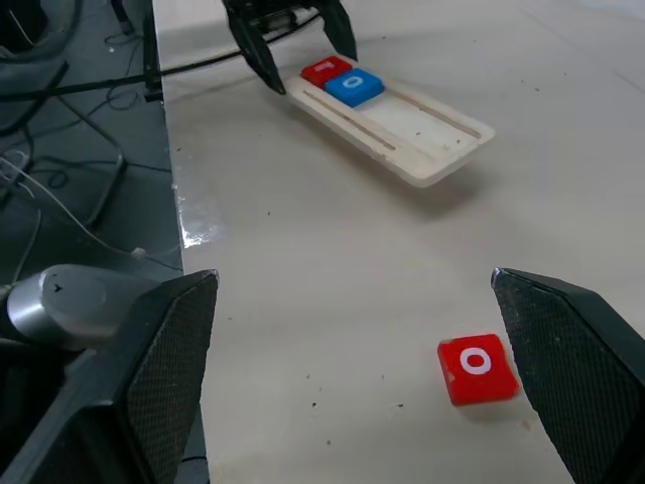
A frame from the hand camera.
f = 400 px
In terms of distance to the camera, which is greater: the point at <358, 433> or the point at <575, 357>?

The point at <358, 433>.

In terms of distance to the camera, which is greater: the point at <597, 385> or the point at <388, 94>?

The point at <388, 94>.

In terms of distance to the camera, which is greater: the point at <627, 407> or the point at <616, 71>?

The point at <616, 71>.

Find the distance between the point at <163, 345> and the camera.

0.067 metres.

